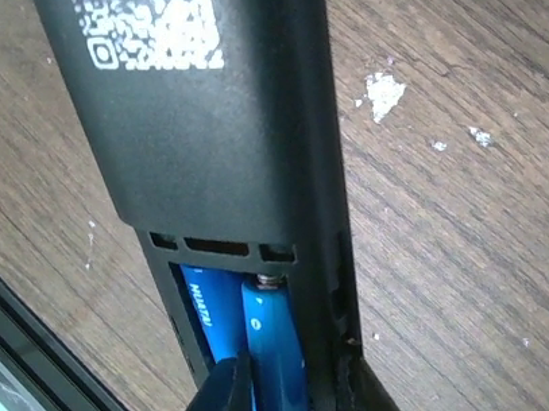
Q1. Could you estimate how far the seated battery near (201, 303) is from the camera? Roughly is fine.
A1. About 0.09m

Q2. Could you estimate how far the remote control near (201, 37) is from the camera? Roughly is fine.
A2. About 0.06m

Q3. Could you estimate how far point (33, 217) is from the camera? Roughly is fine.
A3. About 0.33m

Q4. Could you estimate how far point (275, 243) is from the camera? Roughly is fine.
A4. About 0.08m

Q5. Could you estimate how far point (297, 193) is from the camera? Roughly is fine.
A5. About 0.07m

